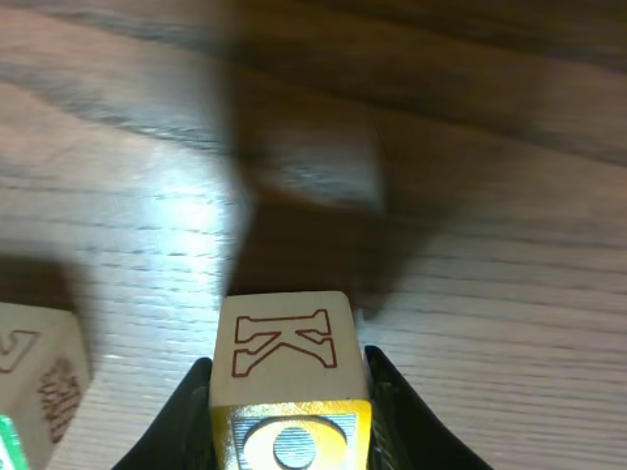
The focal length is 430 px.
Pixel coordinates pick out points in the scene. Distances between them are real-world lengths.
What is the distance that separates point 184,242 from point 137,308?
25mm

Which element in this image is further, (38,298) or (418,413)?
(38,298)

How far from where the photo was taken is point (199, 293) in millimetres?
101

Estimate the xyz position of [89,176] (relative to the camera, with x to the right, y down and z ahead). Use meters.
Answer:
(-0.047, -0.012, 0.085)

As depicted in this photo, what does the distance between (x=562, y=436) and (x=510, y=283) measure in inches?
2.46

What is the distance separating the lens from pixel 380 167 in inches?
3.34

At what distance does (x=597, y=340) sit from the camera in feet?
0.358

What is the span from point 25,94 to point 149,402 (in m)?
0.091

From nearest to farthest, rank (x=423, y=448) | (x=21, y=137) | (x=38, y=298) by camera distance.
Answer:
(x=423, y=448)
(x=21, y=137)
(x=38, y=298)

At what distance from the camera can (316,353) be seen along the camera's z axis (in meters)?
0.084

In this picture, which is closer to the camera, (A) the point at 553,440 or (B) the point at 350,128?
(B) the point at 350,128

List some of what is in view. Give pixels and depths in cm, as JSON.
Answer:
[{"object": "yellow-faced wooden cube", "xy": [288, 342], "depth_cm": 8.6}]

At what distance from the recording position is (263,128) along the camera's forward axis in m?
0.080

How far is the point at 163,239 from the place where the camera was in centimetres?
9.3

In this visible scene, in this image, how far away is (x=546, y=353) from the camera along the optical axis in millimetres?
111

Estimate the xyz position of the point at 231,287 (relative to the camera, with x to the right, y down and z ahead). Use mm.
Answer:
(-20, 13, 100)

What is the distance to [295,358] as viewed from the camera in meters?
0.083
